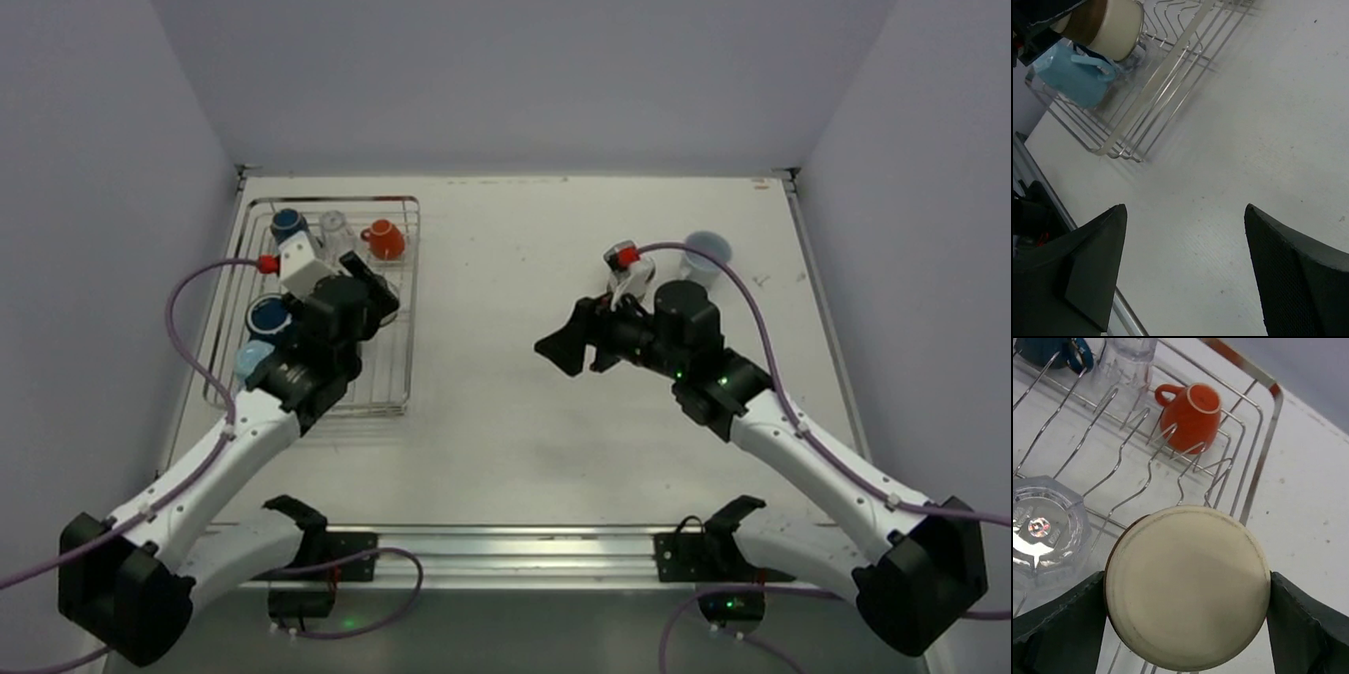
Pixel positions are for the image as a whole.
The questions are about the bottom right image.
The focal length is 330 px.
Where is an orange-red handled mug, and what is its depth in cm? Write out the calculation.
Position in the image: (1192, 412)
Opposite edges: (1188, 387), (1190, 454)
Size in pixels = √((1190 − 1188)² + (454 − 387)²) = 67 px
Real size ≈ 6.9 cm
Depth = focal length × real size ÷ size in pixels = 330 × 6.9 ÷ 67 = 34.0 cm
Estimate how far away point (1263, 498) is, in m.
0.442
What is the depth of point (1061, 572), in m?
0.220
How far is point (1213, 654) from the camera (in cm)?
12.4
